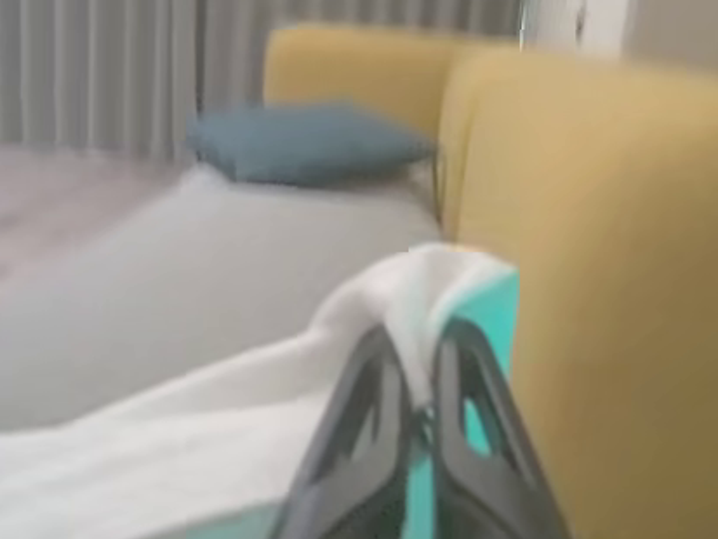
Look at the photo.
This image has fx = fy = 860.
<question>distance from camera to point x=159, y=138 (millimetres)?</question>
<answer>3894 mm</answer>
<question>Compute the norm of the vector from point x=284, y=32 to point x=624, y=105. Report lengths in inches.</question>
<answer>96.5 in</answer>
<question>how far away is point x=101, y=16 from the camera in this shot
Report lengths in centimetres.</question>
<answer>377.9 cm</answer>
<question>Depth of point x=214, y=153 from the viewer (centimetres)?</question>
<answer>182.3 cm</answer>
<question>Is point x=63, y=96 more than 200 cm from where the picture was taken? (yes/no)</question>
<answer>yes</answer>
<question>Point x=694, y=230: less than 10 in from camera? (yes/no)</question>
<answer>no</answer>
